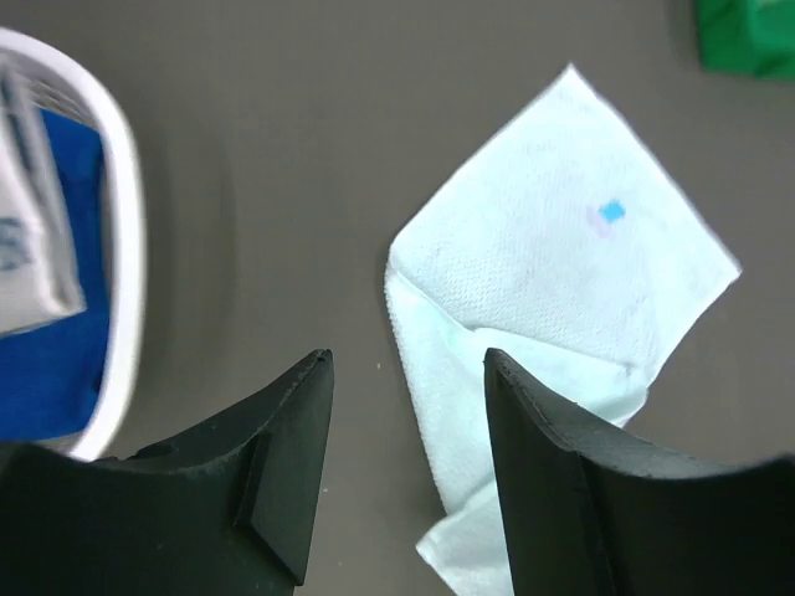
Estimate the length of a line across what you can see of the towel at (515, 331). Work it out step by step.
Physical size ≈ 23.5 cm
Edge pixels: (393, 243), (631, 414)
Size in pixels = √((631 - 393)² + (414 - 243)²) = 293 px
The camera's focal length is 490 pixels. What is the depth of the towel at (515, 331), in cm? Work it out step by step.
Distance from the camera = focal length · physical size / size in pixels = 490 · 23.5 / 293 = 39.3 cm
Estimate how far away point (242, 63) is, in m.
0.350
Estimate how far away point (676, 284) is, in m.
0.416
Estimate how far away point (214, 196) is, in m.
0.337
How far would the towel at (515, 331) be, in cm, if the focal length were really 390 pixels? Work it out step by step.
Distance from the camera = focal length · physical size / size in pixels = 390 · 23.5 / 293 = 31.3 cm
